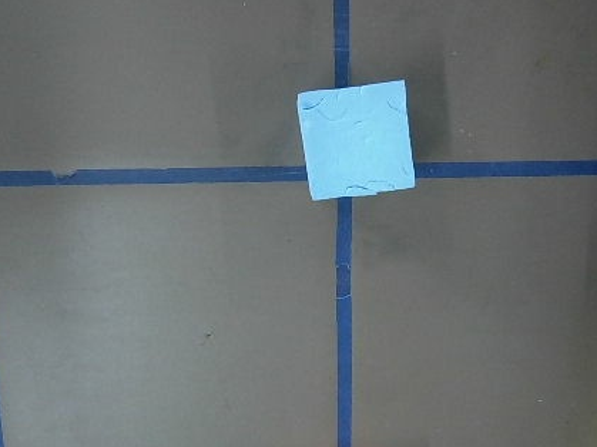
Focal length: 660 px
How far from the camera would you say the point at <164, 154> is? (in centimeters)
Roughly 43.5cm from the viewpoint.
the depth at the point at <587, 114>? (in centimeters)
It's about 42.9cm away.
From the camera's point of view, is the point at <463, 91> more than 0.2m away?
Yep.
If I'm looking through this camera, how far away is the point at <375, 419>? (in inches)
The depth is 18.0in.
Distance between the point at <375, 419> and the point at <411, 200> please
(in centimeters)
Just about 15.6cm.
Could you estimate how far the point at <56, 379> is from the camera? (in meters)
Estimated at 0.455m.
